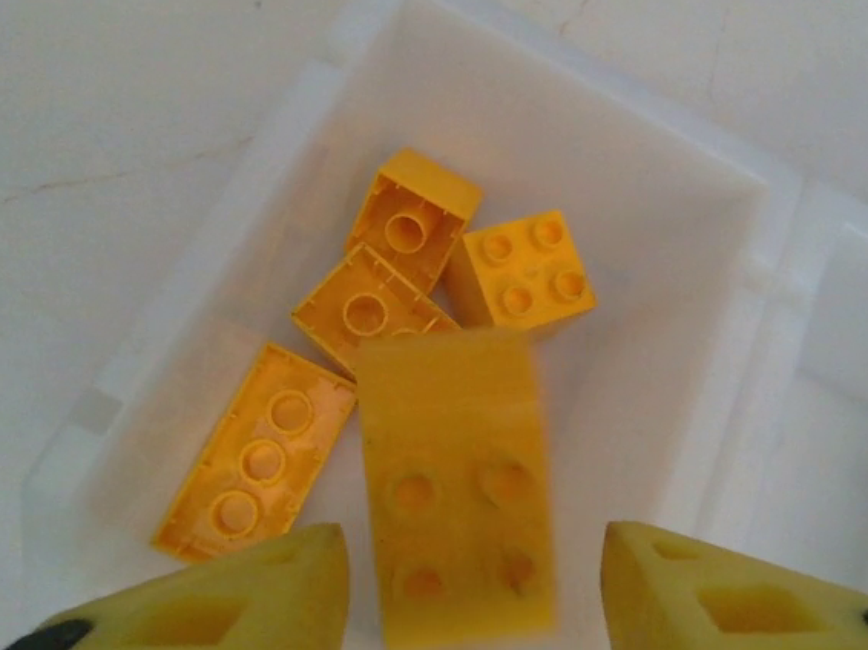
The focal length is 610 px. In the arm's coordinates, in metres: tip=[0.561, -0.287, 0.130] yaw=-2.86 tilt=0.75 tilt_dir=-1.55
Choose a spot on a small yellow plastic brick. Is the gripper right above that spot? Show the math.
Small yellow plastic brick: pixel (240, 498)
Going straight down, the gripper lands at: (469, 552)
Gap right in the picture ≈ -0.046 m
Gap up in the picture ≈ 0.008 m
Picture right, in the arm's axes = (cos(yaw), sin(yaw)) = (cos(-2.86), sin(-2.86)) = (-0.961, -0.278)
Picture up, in the arm's axes = (-sin(yaw), cos(yaw)) = (0.278, -0.961)
Move = gap right · picture right + gap up · picture up = -0.046 · (-0.961, -0.278) + 0.008 · (0.278, -0.961) = (0.046, 0.005) m
Target = tip + move = (0.561, -0.287) + (0.046, 0.005) = (0.607, -0.282) m
Length of the move = √(0.046² + 0.005²) = 0.046 m
Lined up (within 0.02 m)? 0.046 ≥ 0.02, so no
